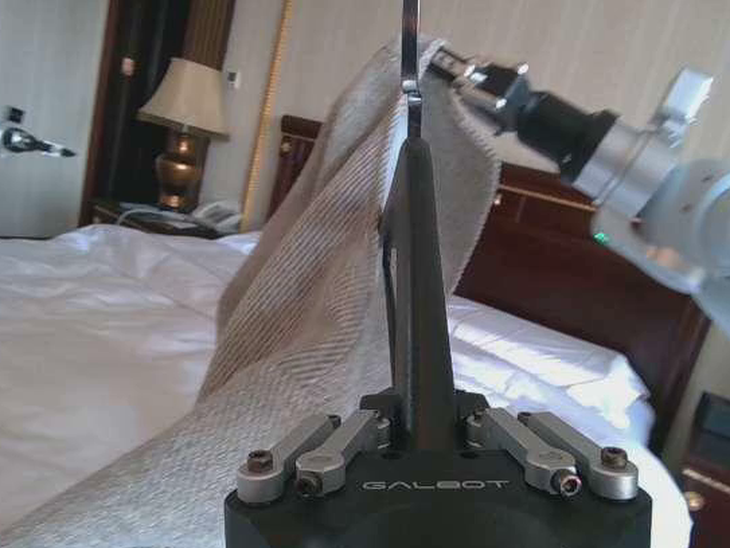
Let me know the depth of the surface at (53, 30). (in meters) Use a full sentence.
Relative to the camera, the surface at (53, 30) sits at a depth of 3.2 m.
For this photo, is the surface at (600, 425) or the surface at (73, 466) closer to the camera? Use a full sentence.
Between the surface at (73, 466) and the surface at (600, 425), the nearer to the camera turns out to be the surface at (73, 466).
How far is the surface at (0, 206) located from the surface at (475, 22) (meters)? Use a full sentence.
From the surface at (0, 206) to the surface at (475, 22) it is 3.0 m.
How far off is the surface at (0, 206) from whoever took this picture (meters)? Use a full sentence.
The surface at (0, 206) has a depth from the camera of 3.3 m.
is the camera less than 1 m away from the surface at (606, 345)
Return a boolean.
false
How far does the camera sit from the surface at (31, 208) (meters)? Use a full sentence.
The distance from the camera to the surface at (31, 208) comes out to 3.4 m.
